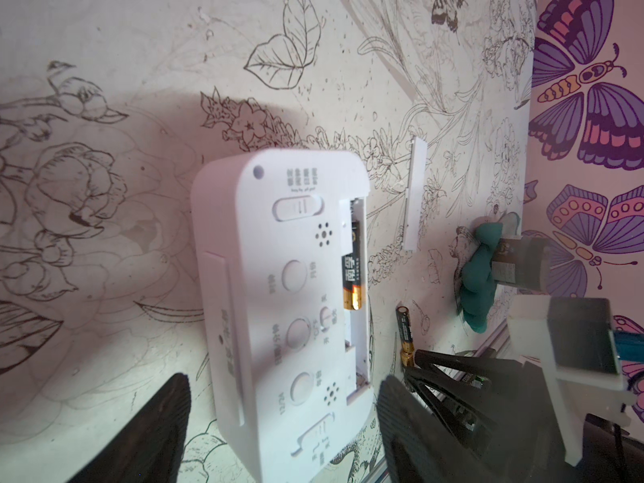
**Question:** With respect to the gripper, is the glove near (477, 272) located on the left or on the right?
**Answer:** right

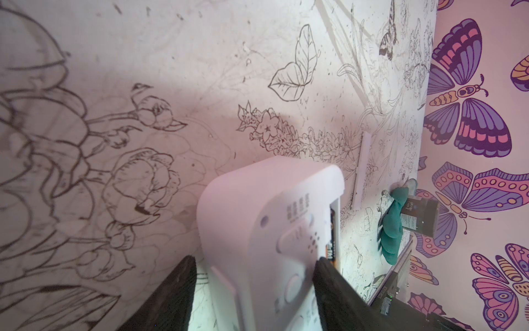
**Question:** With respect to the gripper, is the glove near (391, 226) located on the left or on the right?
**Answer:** right

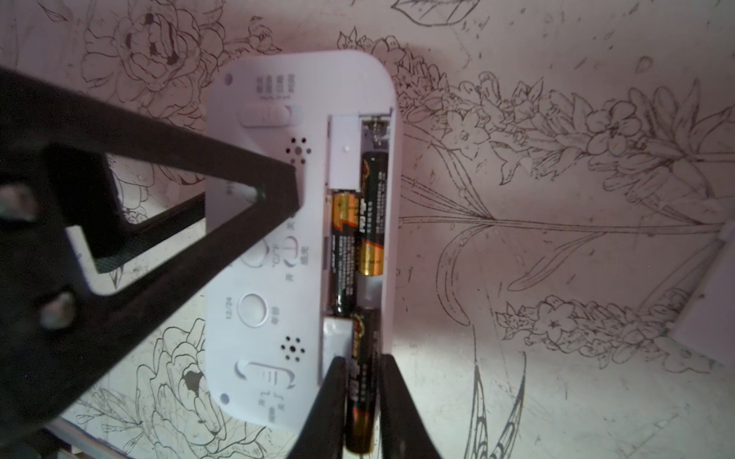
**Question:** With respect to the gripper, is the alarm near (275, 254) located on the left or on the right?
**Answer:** left

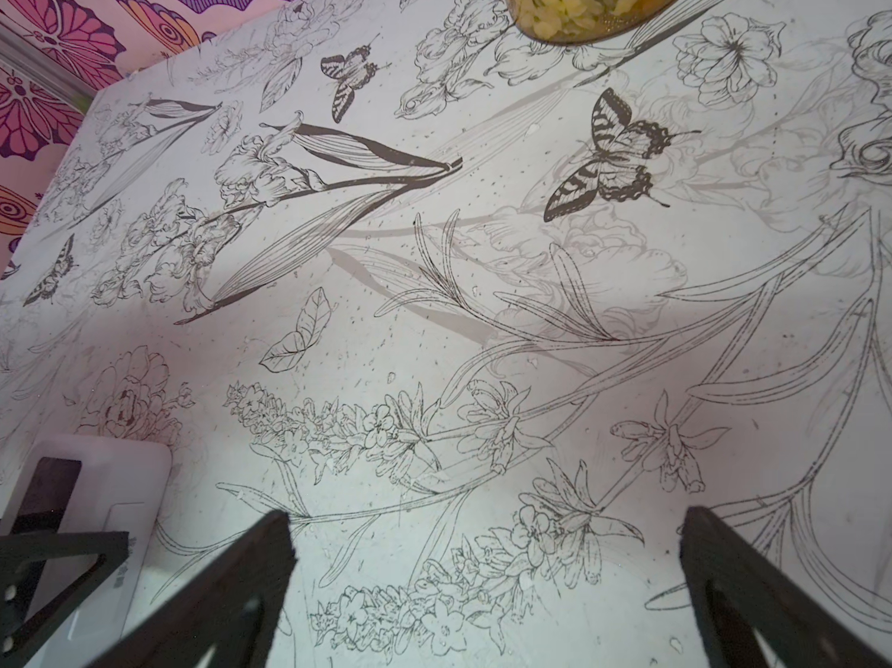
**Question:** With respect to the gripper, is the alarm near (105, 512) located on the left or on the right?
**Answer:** left

